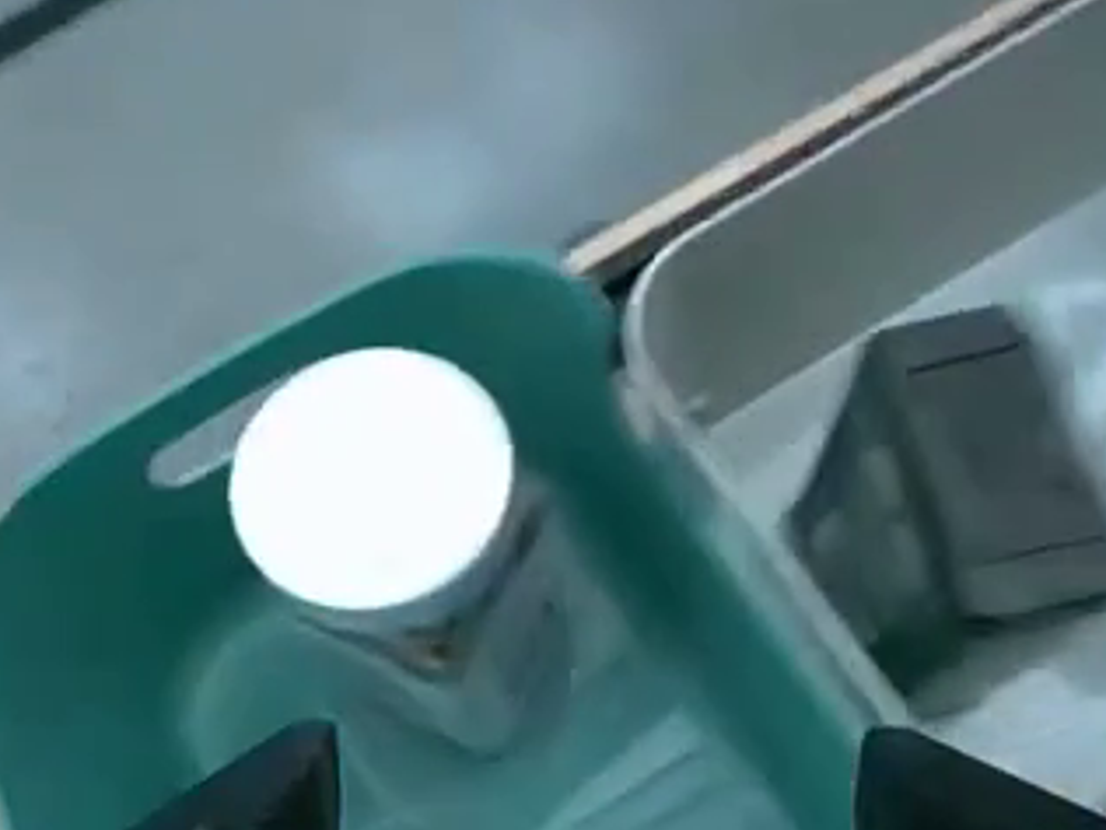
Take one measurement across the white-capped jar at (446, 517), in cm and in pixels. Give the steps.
Physical size ≈ 4.0 cm
Edges: (333, 630), (514, 450)
Size in pixels = √((514 − 333)² + (630 − 450)²) = 255 px
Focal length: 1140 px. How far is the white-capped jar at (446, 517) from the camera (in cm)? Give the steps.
Distance from the camera = focal length × physical size / size in pixels = 1140 × 4.0 / 255 = 17.9 cm
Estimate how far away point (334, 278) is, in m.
1.31
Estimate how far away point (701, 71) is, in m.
1.34
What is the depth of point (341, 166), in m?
1.37
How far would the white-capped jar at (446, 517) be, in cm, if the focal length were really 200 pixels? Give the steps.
Distance from the camera = focal length × physical size / size in pixels = 200 × 4.0 / 255 = 3.1 cm
